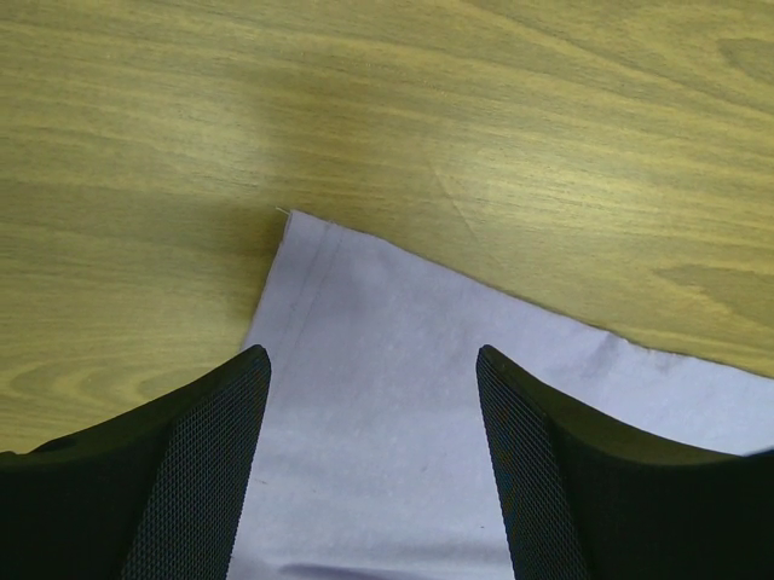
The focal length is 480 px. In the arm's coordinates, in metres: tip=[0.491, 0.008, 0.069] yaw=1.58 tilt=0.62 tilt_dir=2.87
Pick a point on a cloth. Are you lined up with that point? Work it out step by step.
Cloth: pixel (371, 488)
Spot straight below the gripper: (352, 309)
Error right in the image ≈ 0.007 m
Error up in the image ≈ -0.091 m
Image right, in the arm's axes = (cos(yaw), sin(yaw)) = (cos(1.58), sin(1.58)) = (-0.009, 1.000)
Image up, in the arm's axes = (-sin(yaw), cos(yaw)) = (-1.000, -0.009)
Move = error right × image right + error up × image up = 0.007 × (-0.009, 1.000) + (-0.091) × (-1.000, -0.009) = (0.091, 0.008) m
Goal = tip + move = (0.491, 0.008) + (0.091, 0.008) = (0.582, 0.016) m
Distance to move = √(0.091² + 0.008²) = 0.091 m
Lined up (within 0.02 m)? 0.091 ≥ 0.02, so no
